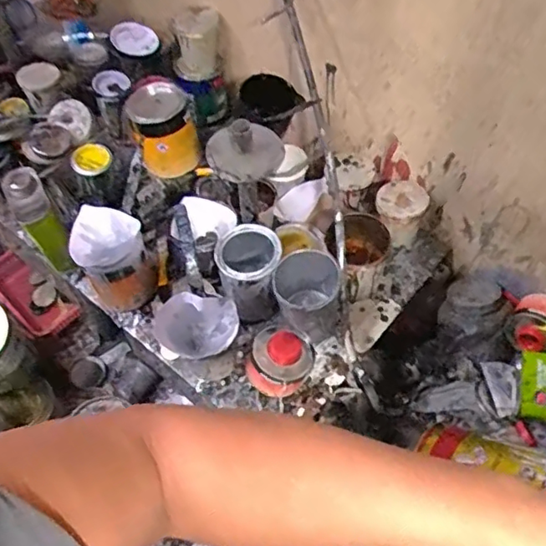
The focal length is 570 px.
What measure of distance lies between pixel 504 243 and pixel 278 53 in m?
0.581

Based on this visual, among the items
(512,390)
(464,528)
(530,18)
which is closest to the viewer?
(464,528)

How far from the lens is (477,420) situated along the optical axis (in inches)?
39.75

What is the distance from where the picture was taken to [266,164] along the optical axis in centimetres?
83.9

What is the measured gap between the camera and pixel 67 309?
1603 mm

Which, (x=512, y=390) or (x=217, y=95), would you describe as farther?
(x=217, y=95)

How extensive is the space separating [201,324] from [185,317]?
0.030m

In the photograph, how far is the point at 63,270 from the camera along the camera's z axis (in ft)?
3.494

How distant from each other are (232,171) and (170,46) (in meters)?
0.495

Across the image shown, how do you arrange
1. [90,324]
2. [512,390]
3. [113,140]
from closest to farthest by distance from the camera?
[512,390], [113,140], [90,324]

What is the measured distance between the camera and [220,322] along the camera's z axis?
0.899 m

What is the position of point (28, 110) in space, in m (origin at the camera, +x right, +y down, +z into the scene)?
(-0.494, -0.328, 1.161)

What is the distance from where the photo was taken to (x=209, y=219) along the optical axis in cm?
104.9

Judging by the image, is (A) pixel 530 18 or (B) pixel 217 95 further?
(B) pixel 217 95

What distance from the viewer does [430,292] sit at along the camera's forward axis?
1144mm

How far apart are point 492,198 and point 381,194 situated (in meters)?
0.191

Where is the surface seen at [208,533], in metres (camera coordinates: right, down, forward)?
(-0.039, 0.159, 0.350)

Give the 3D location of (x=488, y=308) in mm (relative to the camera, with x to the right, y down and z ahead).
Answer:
(386, 63, 1028)

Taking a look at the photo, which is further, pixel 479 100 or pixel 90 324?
pixel 90 324

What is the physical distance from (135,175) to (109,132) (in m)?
0.261

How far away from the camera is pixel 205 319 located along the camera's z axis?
906 mm

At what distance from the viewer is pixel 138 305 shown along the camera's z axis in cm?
103.4

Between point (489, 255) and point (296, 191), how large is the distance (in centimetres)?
38.1
